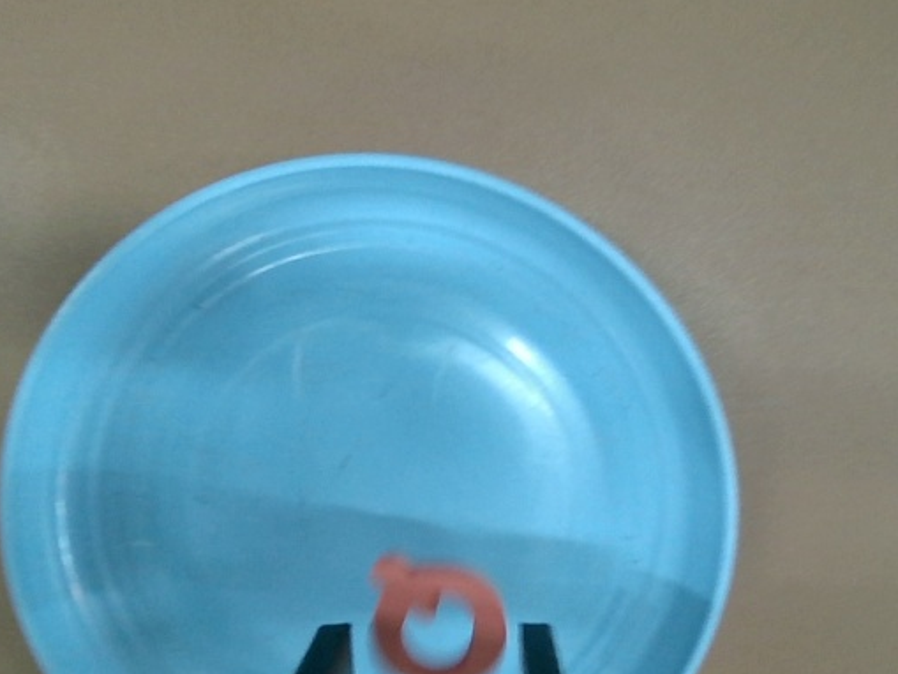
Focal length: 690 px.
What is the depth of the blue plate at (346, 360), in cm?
18.4
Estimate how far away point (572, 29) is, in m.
0.188
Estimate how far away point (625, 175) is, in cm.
19.4
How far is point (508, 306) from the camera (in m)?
0.190
